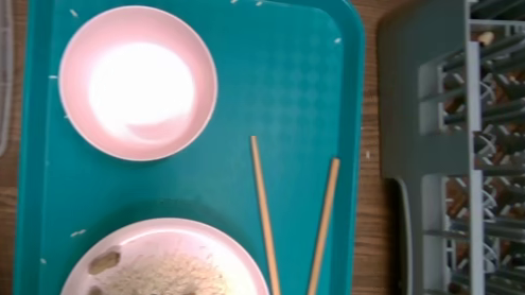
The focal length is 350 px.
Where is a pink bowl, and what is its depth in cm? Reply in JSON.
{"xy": [138, 77], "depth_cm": 30.1}
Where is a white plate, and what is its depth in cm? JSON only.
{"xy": [167, 235], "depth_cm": 31.3}
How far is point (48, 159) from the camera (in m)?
0.30
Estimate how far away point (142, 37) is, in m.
0.28
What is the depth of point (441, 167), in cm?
28.1
